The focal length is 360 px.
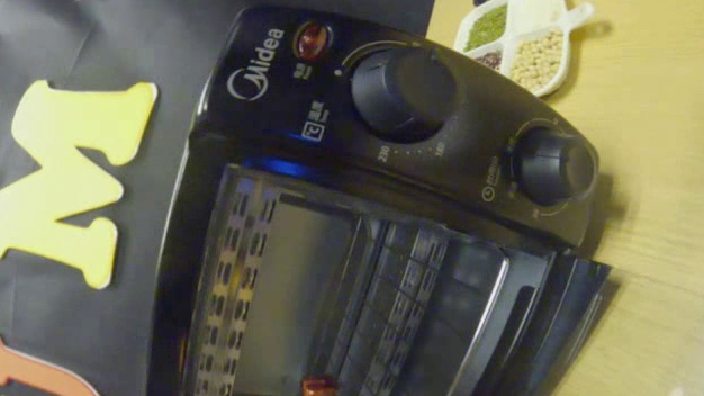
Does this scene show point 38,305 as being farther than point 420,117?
Yes

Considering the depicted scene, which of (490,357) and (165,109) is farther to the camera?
(165,109)

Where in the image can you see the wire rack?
[378, 314]

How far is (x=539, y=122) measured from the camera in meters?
0.140

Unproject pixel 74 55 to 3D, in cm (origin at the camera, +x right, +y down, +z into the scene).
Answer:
(-49.2, -35.9, 47.3)

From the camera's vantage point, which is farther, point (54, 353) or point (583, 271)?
point (54, 353)

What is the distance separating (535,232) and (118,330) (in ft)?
1.953

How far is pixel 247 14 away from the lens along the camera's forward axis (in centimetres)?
10.5

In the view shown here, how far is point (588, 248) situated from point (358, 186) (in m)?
0.147

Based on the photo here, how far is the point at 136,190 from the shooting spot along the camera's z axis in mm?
494

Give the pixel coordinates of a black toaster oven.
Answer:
[384, 206]

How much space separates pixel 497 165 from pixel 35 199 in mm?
676

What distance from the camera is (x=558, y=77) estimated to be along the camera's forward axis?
0.724 ft

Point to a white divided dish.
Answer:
(524, 36)

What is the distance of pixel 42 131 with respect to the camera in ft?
1.513

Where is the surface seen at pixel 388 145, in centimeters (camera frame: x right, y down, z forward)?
(1.2, -2.0, 11.9)

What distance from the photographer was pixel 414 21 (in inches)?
25.22

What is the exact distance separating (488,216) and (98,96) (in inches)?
25.03

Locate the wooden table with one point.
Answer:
[698,241]

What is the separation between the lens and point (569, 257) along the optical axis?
0.151 metres

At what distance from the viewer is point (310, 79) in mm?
111
